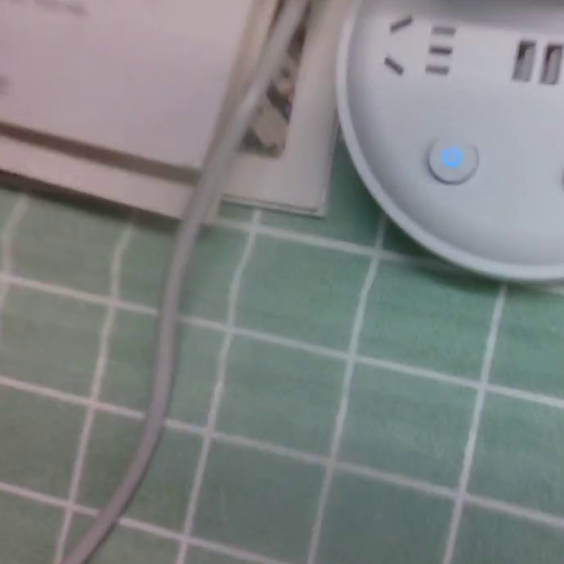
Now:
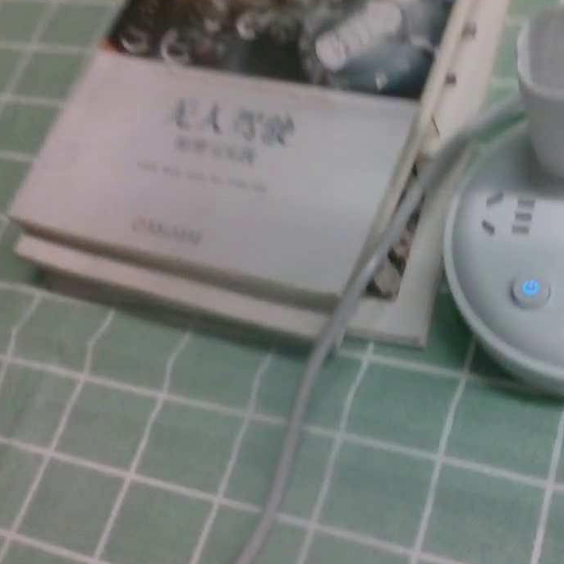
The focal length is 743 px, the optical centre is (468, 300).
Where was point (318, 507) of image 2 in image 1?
[213, 413]
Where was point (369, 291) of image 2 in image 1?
[246, 143]
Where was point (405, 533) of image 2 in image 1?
[317, 441]
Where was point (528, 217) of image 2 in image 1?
[447, 50]
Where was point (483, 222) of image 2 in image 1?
[387, 57]
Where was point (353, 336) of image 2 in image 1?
[233, 202]
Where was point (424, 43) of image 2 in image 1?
out of view
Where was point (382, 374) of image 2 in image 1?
[275, 252]
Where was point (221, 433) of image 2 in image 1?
[84, 327]
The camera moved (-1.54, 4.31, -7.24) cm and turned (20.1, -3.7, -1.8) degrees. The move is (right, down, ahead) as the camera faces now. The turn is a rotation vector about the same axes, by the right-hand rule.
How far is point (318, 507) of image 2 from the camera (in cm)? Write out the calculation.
Match in image 1: (213, 413)
Lens distortion: small
Without the rotation = (213, 413) rotated by (-20.1, 3.7, 1.8) degrees = (230, 693)
Disparity in y = 693 - 507 = 186 px
Pixels from centre = 693 - 300 = 393 px
Depth = (focal length * move down - pixels from centre * move ahead) / disparity = (743 * 4.31 - 393 * (-7.24)) / 186 = (3202.33 - (-2845.32)) / 186 = 6047.65 / 186 = 32.5 cm
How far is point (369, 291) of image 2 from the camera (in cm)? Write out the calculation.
Match in image 1: (246, 143)
Lens distortion: small
Without the rotation = (246, 143) rotated by (-20.1, 3.7, 1.8) degrees = (301, 401)
Disparity in y = 401 - 291 = 110 px
Pixels from centre = 401 - 300 = 101 px
Depth = (focal length * move down - pixels from centre * move ahead) / disparity = (743 * 4.31 - 101 * (-7.24)) / 110 = (3202.33 - (-731.24)) / 110 = 3933.57 / 110 = 35.8 cm
